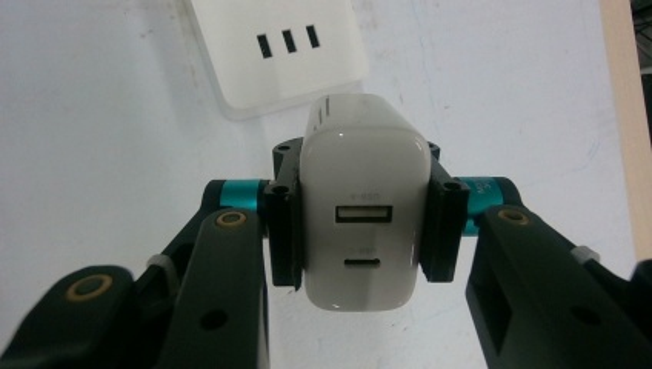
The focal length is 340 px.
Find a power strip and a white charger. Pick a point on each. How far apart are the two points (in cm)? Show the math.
Power strip: pixel (283, 45), depth ≈ 17.9 cm
White charger: pixel (365, 151), depth ≈ 8.3 cm
Gap across the image ≈ 7.4 cm
Depth gap = 17.9 - 8.3 = 9.6 cm
Straight-line distance = √(gap across the image² + depth gap²) = √(7.4² + 9.6²) = 12.1 cm
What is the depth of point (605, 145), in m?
0.307
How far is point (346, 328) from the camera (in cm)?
22.2
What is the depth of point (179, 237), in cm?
7.9
